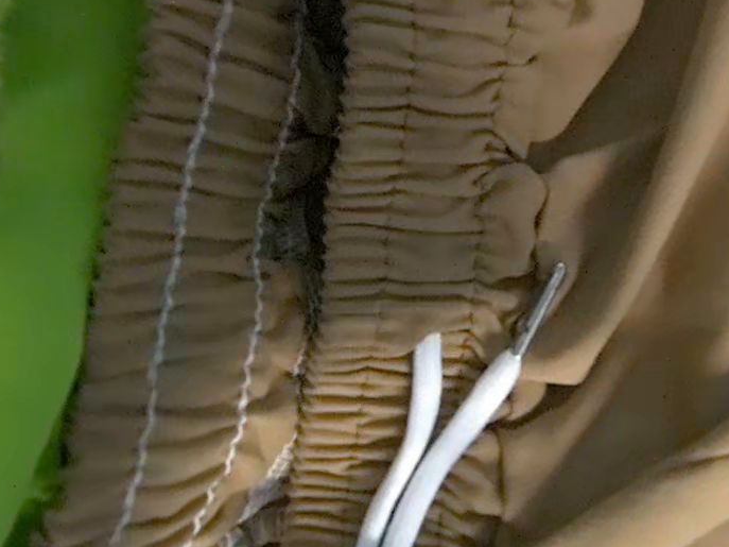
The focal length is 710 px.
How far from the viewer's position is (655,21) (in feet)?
0.464

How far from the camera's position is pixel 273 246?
0.423 feet

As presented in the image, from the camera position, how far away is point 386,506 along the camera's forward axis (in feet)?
0.449

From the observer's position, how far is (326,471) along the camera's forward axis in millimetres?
137

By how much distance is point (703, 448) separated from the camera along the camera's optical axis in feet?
0.482

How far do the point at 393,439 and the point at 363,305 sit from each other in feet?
0.086

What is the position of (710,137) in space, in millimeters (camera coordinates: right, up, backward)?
(73, 26, -137)

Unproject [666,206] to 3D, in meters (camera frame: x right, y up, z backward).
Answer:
(0.063, 0.013, -0.138)

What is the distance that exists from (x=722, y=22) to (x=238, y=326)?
0.107 metres

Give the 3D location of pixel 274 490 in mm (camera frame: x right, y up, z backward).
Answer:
(-15, -38, -142)

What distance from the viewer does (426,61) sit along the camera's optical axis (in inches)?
4.74

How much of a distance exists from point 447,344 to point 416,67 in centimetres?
4.7

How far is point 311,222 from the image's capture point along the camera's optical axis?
0.131 m

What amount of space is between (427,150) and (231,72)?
0.033 metres

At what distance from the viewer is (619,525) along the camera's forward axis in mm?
149

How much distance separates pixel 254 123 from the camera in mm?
121

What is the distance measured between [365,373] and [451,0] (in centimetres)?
6.3

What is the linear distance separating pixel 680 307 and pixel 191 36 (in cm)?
11.2
